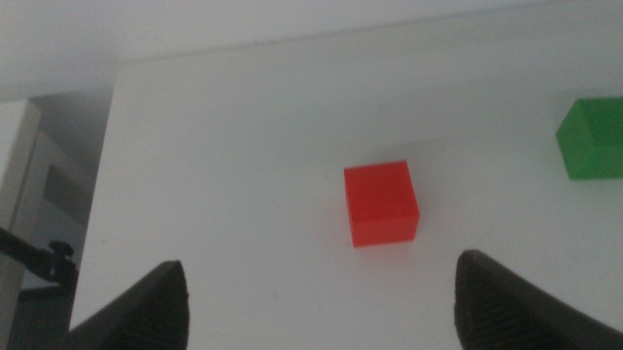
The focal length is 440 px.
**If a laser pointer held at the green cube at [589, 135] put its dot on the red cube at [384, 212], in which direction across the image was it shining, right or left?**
Left

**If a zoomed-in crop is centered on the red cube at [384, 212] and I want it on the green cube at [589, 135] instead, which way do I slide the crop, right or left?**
Right

